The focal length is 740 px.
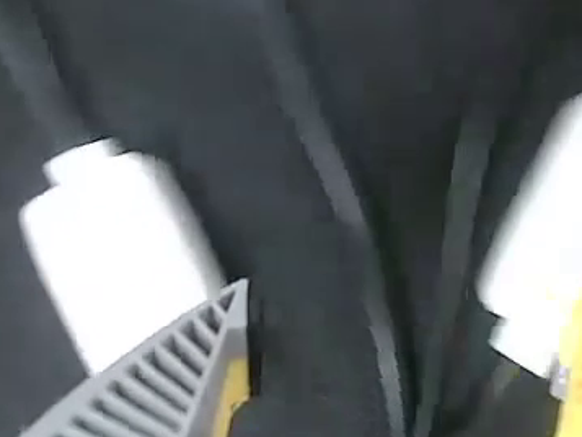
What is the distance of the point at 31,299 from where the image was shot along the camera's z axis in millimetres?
183

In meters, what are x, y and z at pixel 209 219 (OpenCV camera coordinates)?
(-0.019, 0.000, 0.177)

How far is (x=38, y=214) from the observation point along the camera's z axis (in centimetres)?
16.5

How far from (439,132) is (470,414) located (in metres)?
0.06

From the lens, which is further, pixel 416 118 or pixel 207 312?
pixel 416 118

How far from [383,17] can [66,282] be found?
0.304ft

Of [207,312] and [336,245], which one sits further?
[336,245]

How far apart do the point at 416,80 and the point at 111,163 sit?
7.4 cm

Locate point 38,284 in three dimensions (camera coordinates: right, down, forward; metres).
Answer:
(-0.062, 0.016, 0.183)

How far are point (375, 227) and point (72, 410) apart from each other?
0.299 ft

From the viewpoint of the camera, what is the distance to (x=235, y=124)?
175 mm

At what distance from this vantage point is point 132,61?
0.18 metres

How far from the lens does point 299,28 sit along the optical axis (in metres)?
0.17

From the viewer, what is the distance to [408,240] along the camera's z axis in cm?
17.0

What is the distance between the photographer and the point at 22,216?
0.600 feet

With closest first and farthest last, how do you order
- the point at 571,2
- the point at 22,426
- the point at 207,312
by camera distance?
the point at 207,312, the point at 571,2, the point at 22,426

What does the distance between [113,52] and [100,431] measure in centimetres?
10.9

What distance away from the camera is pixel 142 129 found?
17.8 cm

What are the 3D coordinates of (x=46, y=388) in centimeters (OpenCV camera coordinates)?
(-6.0, 4.2, 18.4)

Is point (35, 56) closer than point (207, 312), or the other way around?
point (207, 312)

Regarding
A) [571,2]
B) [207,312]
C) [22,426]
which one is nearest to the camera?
[207,312]

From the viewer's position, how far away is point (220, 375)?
0.11m
